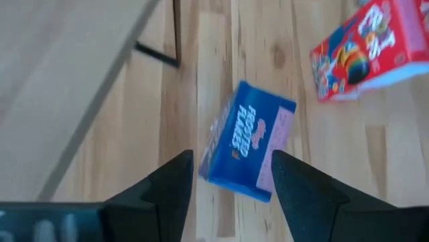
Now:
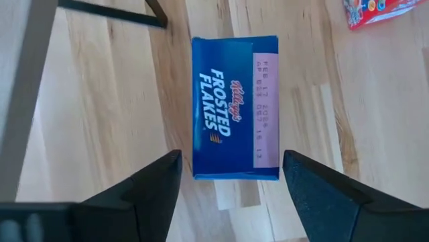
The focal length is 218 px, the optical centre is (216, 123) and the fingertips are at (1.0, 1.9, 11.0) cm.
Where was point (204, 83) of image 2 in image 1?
[241, 113]
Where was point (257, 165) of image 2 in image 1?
[258, 185]
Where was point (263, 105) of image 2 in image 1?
[274, 145]
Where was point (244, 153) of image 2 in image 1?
[251, 173]
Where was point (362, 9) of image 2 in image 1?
[328, 88]
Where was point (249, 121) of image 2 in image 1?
[262, 151]
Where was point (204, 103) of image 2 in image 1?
[235, 126]
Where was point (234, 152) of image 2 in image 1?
[245, 169]
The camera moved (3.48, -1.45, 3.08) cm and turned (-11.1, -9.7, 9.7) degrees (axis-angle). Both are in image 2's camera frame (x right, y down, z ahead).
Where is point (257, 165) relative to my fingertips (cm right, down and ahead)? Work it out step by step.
In image 1: (258, 185)
Lens distortion: small
Corrected for the turn = (258, 185) rotated by (11.1, 9.7, -9.7) degrees = (302, 132)
Parallax in x = 302 - 257 = 45 px
Pixels from centre = 302 - 216 = 86 px
Depth = (focal length × move right - pixels from centre × move ahead) / parallax = (218 × 3.48 - 86 × 3.08) / 45 = (758.64 - 264.88) / 45 = 493.76 / 45 = 11.0 cm
Right of the camera = (x - centre x) × depth / focal length = (257 - 216) × 11.0 / 218 = 2.1 cm
Down from the camera = (y - centre y) × depth / focal length = (165 - 123) × 11.0 / 218 = 2.1 cm
From the fingertips = (right, down, depth) - fingertips = (2.1, 2.1, 11.0) - (1.0, 1.9, 11.0) = (1.1, 0.2, 0.0) cm
Between the fingers? yes
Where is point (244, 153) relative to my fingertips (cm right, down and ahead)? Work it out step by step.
In image 1: (251, 173)
Lens distortion: small
Corrected for the turn = (251, 173) rotated by (11.1, 9.7, -9.7) degrees = (294, 121)
Parallax in x = 294 - 244 = 50 px
Pixels from centre = 294 - 216 = 78 px
Depth = (focal length × move right - pixels from centre × move ahead) / parallax = (218 × 3.48 - 78 × 3.08) / 50 = (758.64 - 240.24) / 50 = 518.4 / 50 = 10.4 cm
Right of the camera = (x - centre x) × depth / focal length = (244 - 216) × 10.4 / 218 = 1.3 cm
Down from the camera = (y - centre y) × depth / focal length = (153 - 123) × 10.4 / 218 = 1.4 cm
From the fingertips = (right, down, depth) - fingertips = (1.3, 1.4, 10.4) - (1.0, 1.9, 11.0) = (0.3, -0.5, -0.6) cm
Between the fingers? yes
